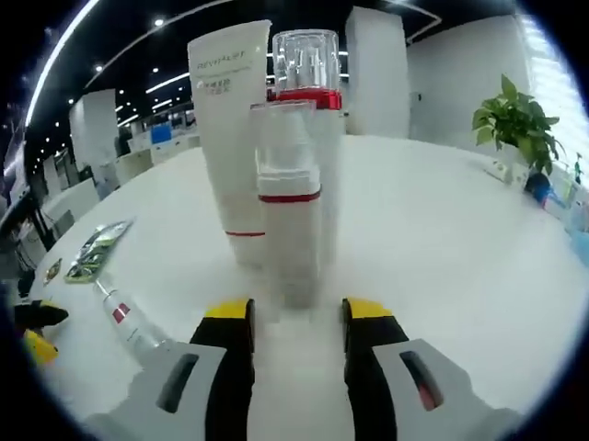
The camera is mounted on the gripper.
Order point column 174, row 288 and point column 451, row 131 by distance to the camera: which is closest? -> Point column 174, row 288
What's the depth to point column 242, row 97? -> 9.3 cm
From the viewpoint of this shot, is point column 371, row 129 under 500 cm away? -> Yes
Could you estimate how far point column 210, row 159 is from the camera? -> 11.5 cm
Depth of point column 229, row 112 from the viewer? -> 9.7 cm
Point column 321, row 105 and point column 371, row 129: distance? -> 262.9 cm
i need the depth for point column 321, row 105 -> 8.2 cm
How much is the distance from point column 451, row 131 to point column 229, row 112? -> 288.3 cm
